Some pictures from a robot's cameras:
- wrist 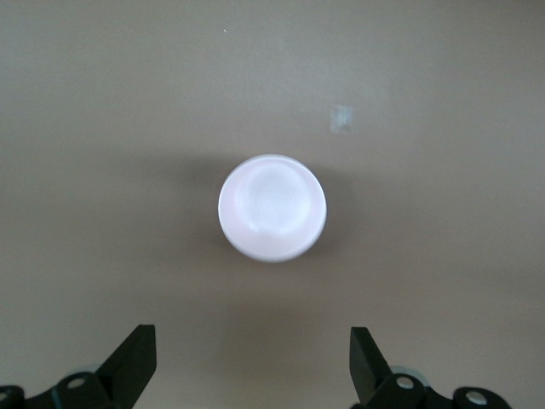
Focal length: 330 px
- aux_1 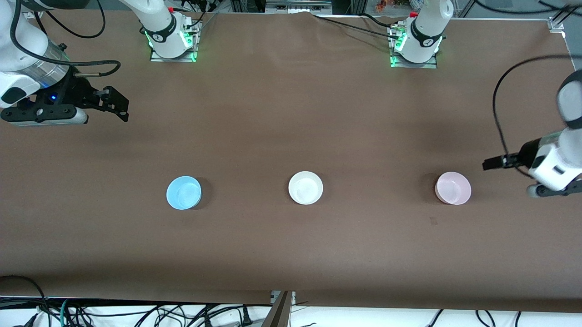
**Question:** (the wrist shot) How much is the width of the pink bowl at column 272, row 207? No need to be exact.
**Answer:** 13 centimeters

